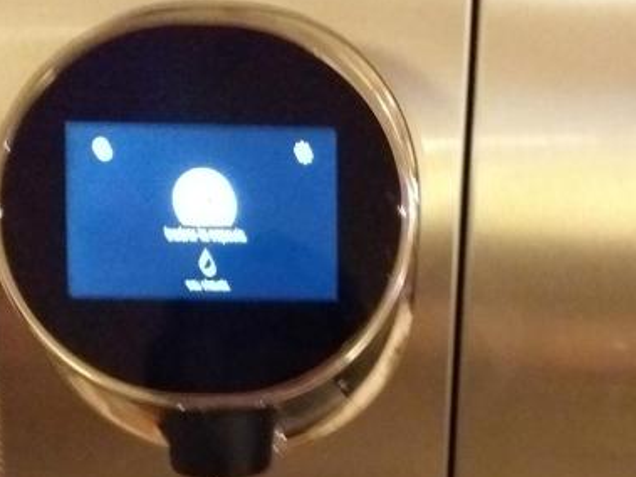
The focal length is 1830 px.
Input: So how far away from us is the black spout nozzle at <220, 442> in this picture in cm? Format: JSON
Output: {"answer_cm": 80}
Input: Please report the distance between the lens and the spot at pixel <349, 246>. Report lengths in cm. Format: JSON
Output: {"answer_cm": 80}
Input: I want to know how far the spot at pixel <620, 284> is from the camera. Report lengths in cm. Format: JSON
Output: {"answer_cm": 84}
Input: I want to know how far the black spout nozzle at <220, 442> is from the spot at pixel <349, 246>. Report lengths in cm. Format: JSON
Output: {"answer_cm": 10}
